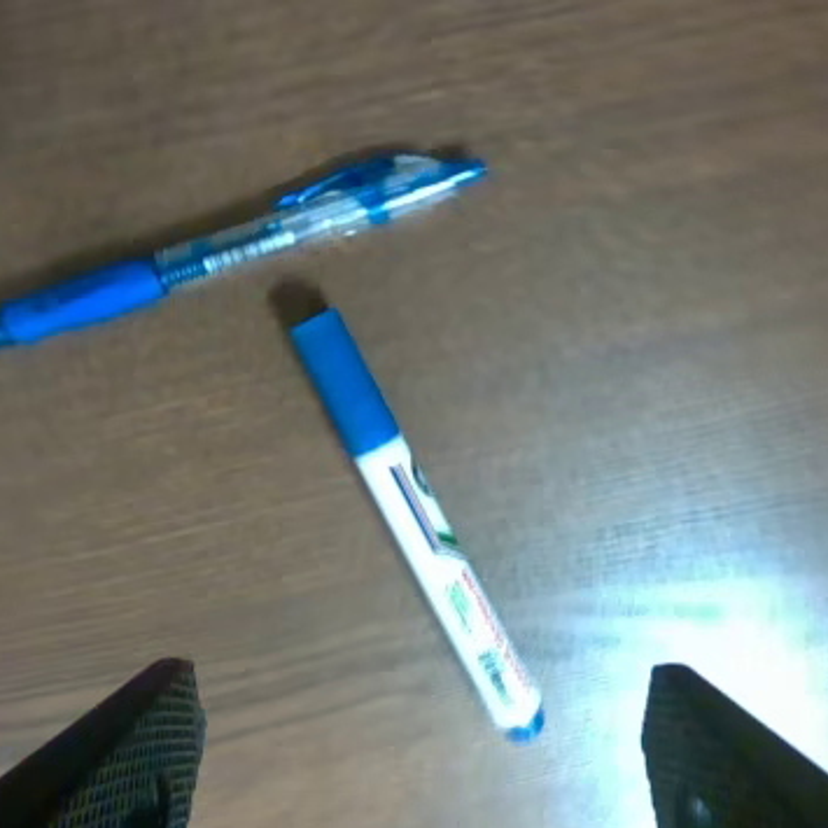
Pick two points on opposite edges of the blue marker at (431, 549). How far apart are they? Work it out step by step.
True size: about 13.8 cm
Opposite edges: (309, 317), (531, 738)
Size in pixels = sqrt((531 - 309)^2 + (738 - 317)^2) = 476 px
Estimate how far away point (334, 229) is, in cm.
19.6
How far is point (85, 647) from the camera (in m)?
0.217
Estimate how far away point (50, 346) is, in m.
0.201
